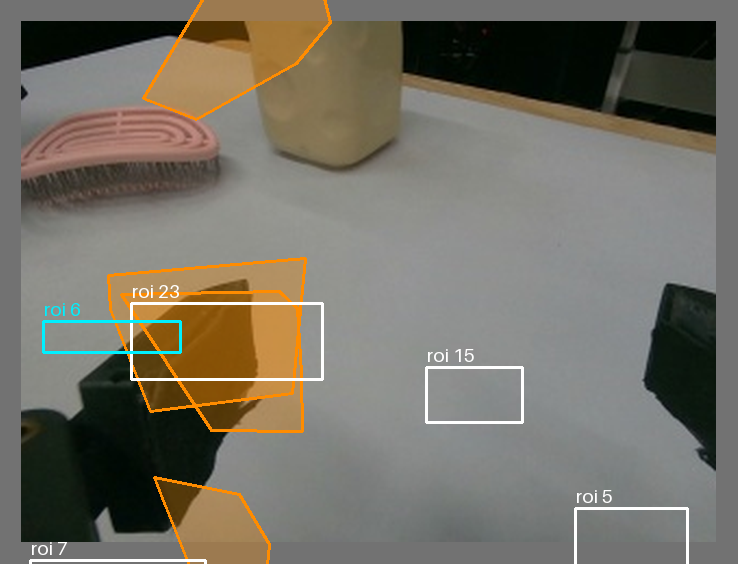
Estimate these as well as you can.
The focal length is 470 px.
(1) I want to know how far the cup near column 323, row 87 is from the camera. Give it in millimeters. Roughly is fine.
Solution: 292
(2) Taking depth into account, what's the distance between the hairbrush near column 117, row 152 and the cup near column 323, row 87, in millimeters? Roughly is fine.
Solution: 128
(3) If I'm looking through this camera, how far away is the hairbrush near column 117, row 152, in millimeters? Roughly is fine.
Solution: 289
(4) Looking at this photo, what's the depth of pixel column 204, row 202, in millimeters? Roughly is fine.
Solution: 305
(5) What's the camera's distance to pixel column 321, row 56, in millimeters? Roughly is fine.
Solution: 280
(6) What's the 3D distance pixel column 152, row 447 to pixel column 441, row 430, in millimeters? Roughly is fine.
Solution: 128
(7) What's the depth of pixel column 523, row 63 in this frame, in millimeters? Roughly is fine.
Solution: 1680
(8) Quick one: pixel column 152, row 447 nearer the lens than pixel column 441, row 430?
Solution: Yep
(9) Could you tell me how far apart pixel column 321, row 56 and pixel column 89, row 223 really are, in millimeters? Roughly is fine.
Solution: 169
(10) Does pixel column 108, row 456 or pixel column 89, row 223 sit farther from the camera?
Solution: pixel column 89, row 223
